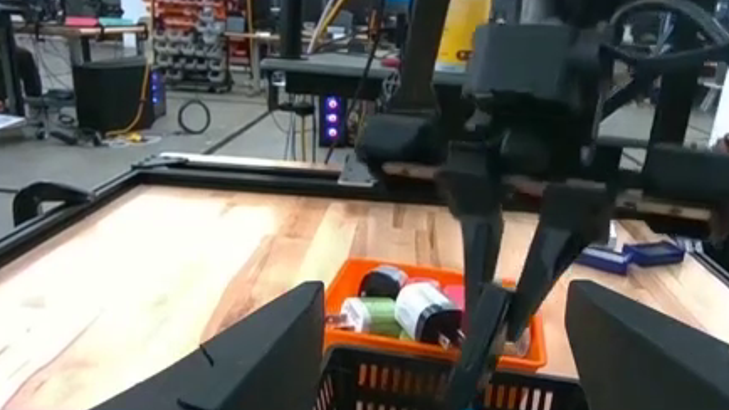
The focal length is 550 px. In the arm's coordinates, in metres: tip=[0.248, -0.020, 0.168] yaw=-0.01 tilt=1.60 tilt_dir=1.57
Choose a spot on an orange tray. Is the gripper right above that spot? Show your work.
Orange tray: pixel (385, 346)
Where the gripper would land: below the image
Gap right in the image ≈ -0.011 m
Gap up in the image ≈ 0.188 m
Image right, in the arm's axes = (cos(yaw), sin(yaw)) = (cos(-0.01), sin(-0.01)) = (1.000, -0.010)
Image up, in the arm's axes = (-sin(yaw), cos(yaw)) = (0.010, 1.000)
Move = gap right * image right + gap up * image up = -0.011 * (1.000, -0.010) + 0.188 * (0.010, 1.000) = (-0.009, 0.188) m
Goal = tip + move = (0.248, -0.020) + (-0.009, 0.188) = (0.239, 0.168) m
Distance to move = sqrt((-0.009)^2 + 0.188^2) = 0.188 m
Lined up (within 0.02 m)? 0.188 >= 0.02, so no
